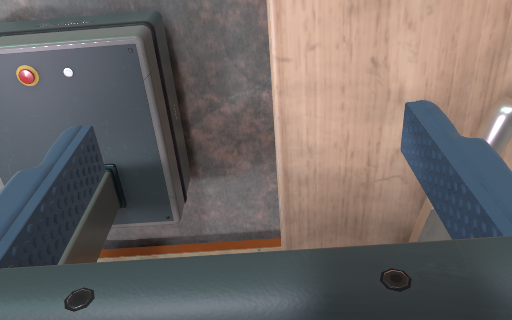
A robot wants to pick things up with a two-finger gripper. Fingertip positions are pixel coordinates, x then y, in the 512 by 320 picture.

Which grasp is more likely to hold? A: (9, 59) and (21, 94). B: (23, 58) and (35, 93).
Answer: B

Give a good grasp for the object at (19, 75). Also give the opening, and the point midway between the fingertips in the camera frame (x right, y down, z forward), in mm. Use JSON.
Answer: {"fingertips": [[14, 70], [38, 81]], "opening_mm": 51, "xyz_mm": [-499, -183, 970]}

